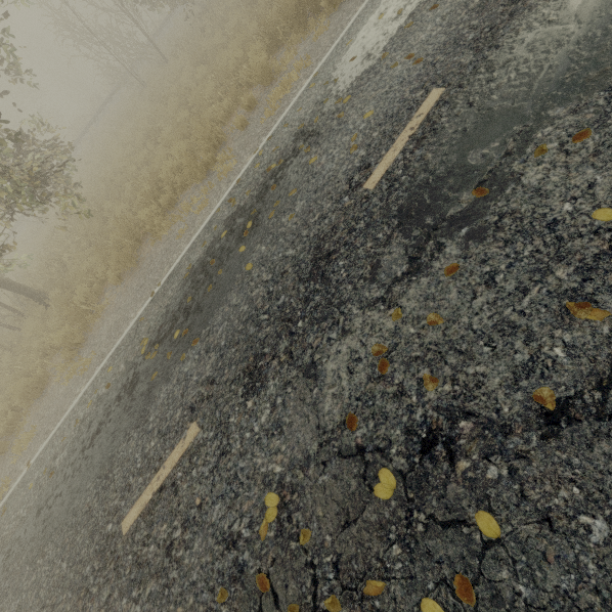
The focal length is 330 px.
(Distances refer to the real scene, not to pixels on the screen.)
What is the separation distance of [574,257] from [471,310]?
0.78 metres

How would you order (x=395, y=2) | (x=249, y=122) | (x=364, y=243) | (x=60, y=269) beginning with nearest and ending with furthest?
(x=364, y=243), (x=395, y=2), (x=249, y=122), (x=60, y=269)

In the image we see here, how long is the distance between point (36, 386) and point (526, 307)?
34.4 ft

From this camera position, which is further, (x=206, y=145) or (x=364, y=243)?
(x=206, y=145)

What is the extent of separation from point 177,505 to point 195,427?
80 centimetres

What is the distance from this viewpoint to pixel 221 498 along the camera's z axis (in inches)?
126

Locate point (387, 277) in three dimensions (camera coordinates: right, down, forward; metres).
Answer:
(0.80, -0.27, 3.21)

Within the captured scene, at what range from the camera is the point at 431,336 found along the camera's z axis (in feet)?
8.83

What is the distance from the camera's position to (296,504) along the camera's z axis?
108 inches

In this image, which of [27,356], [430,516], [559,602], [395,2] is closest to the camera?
[559,602]

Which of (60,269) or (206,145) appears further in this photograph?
(60,269)

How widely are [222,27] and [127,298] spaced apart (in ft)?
47.1

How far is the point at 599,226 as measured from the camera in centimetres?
233

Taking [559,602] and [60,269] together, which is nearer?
[559,602]

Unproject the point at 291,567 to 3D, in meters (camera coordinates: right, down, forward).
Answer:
(-0.11, 2.07, 2.54)

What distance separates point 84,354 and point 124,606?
593 cm

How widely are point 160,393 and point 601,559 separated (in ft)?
15.5

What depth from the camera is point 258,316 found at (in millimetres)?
4112

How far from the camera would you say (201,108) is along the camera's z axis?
415 inches

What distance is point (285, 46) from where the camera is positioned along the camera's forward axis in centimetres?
910

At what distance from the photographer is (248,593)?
2642mm

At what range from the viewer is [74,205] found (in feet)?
26.6

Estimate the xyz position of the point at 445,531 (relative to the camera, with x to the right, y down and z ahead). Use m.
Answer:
(0.91, 1.48, 2.08)
